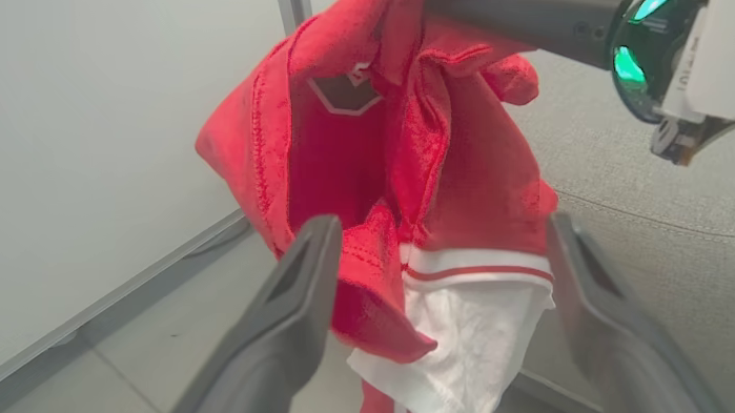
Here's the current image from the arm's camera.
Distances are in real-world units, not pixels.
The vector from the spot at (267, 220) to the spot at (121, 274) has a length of 69 centimeters.
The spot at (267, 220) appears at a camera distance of 21 centimeters.
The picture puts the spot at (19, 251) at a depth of 70 centimeters.
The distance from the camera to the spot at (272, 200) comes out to 21 centimeters.
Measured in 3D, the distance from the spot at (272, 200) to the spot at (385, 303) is 6 centimeters.
